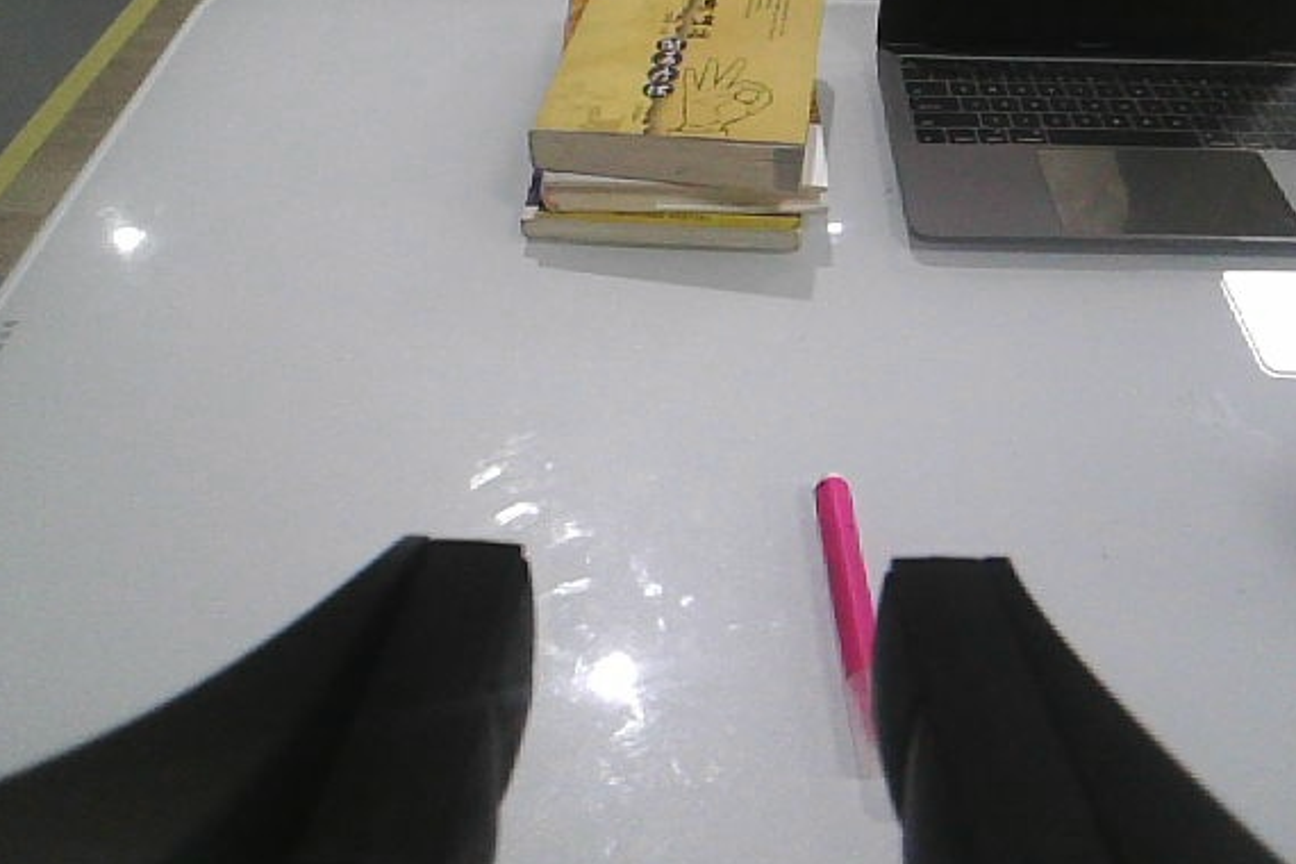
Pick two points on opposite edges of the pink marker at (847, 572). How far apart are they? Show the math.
Physical size: about 11.0 cm
Edge pixels: (831, 475), (874, 733)
Size in pixels = sqrt((874 - 831)^2 + (733 - 475)^2) = 262 px
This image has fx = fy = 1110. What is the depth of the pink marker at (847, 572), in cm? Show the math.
Distance from the camera = focal length * physical size / size in pixels = 1110 * 11.0 / 262 = 46.6 cm
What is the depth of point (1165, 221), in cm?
62.7
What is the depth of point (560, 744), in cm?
40.6
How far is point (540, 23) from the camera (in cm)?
78.6
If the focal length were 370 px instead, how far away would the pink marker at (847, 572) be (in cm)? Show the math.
Distance from the camera = focal length * physical size / size in pixels = 370 * 11.0 / 262 = 15.5 cm
